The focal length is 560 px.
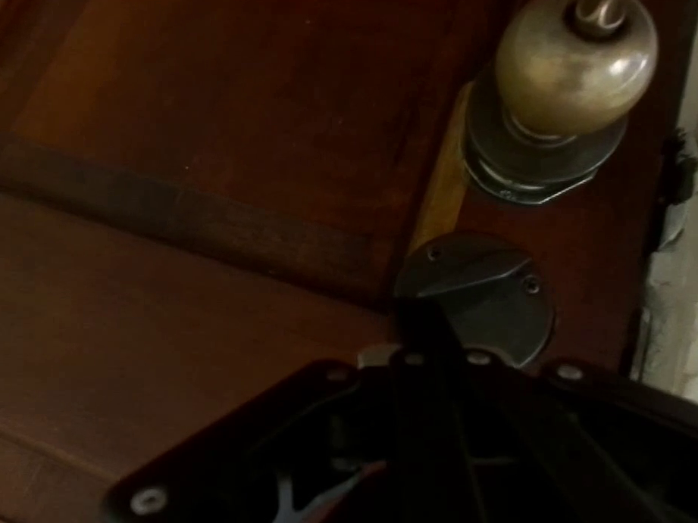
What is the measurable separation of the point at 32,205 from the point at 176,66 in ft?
0.356

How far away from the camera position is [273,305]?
0.777 feet

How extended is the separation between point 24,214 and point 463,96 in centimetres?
22.3

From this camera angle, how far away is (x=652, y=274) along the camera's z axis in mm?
237

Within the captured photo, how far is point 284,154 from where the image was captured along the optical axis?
0.919 feet

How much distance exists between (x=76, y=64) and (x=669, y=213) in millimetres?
313

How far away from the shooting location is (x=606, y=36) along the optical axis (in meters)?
0.184

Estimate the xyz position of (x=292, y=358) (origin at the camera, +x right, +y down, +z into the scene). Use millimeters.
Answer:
(-23, 40, 227)

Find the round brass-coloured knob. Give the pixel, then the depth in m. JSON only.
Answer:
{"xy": [564, 74], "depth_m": 0.189}

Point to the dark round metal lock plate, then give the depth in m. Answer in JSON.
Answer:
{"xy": [488, 297], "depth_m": 0.220}

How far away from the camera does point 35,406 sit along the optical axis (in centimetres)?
22.9

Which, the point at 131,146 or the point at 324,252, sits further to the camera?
the point at 131,146

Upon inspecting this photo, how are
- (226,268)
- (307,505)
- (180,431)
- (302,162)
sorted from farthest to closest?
(302,162) > (226,268) > (180,431) > (307,505)

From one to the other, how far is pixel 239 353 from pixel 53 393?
3.22 inches

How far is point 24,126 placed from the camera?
0.982ft

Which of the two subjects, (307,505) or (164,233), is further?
(164,233)

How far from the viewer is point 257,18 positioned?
313mm

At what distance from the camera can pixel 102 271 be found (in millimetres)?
249

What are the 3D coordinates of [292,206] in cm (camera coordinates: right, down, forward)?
(-2.8, -2.7, 26.9)
